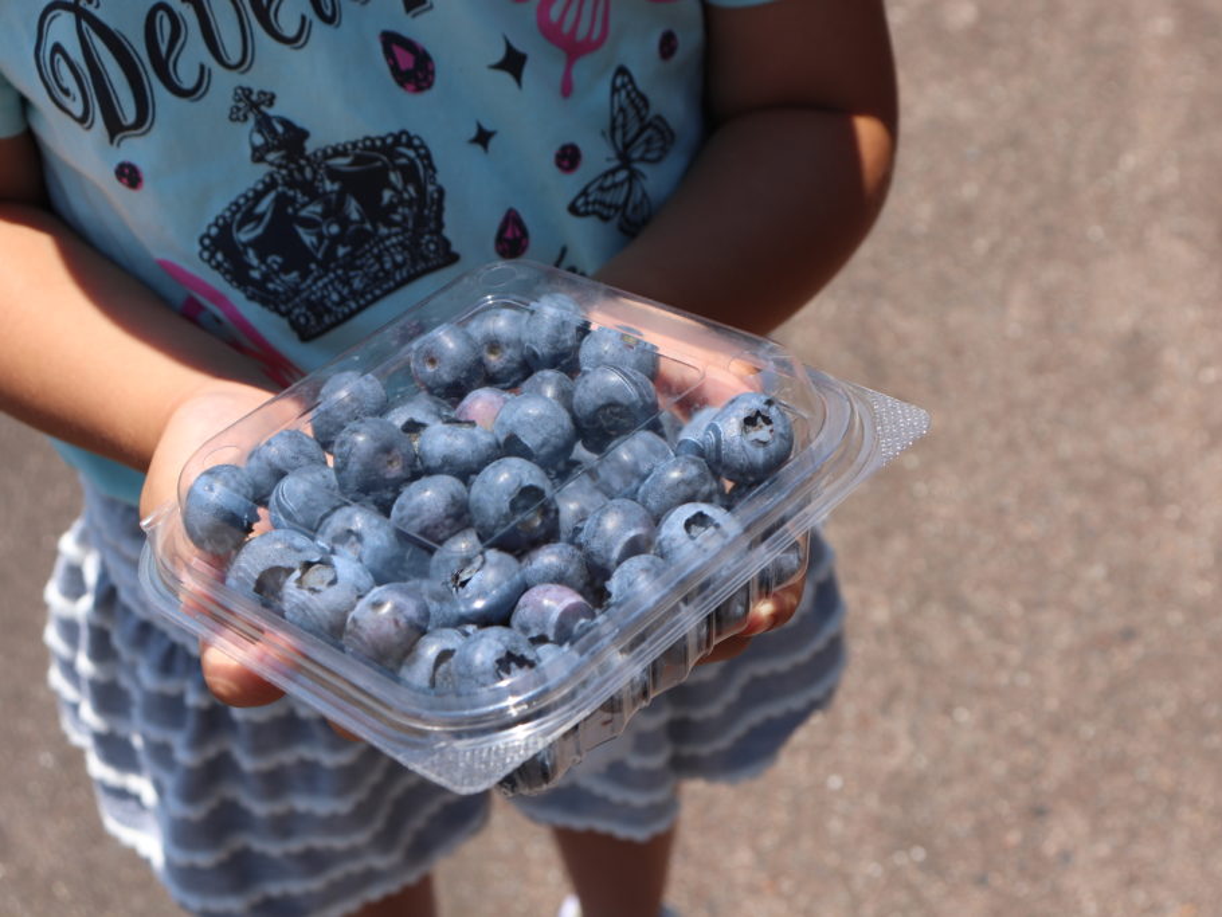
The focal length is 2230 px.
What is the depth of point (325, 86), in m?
0.501
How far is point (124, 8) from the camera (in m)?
0.483
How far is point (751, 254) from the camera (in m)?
0.533
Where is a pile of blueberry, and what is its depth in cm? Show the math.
Location: (484, 498)
Opposite edges: (198, 548), (792, 432)
Apparent size = sqrt((792 - 198)**2 + (548 - 432)**2) = 605 px
Actual size ~ 11.8 cm
Depth = focal length * actual size / apparent size = 2230 * 11.8 / 605 = 43.5 cm
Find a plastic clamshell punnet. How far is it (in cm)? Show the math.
Location: (625, 624)
Opposite edges: (195, 635), (905, 404)
Apparent size = sqrt((905 - 195)**2 + (635 - 404)**2) = 747 px
Actual size ~ 14.8 cm
Depth = focal length * actual size / apparent size = 2230 * 14.8 / 747 = 44.2 cm
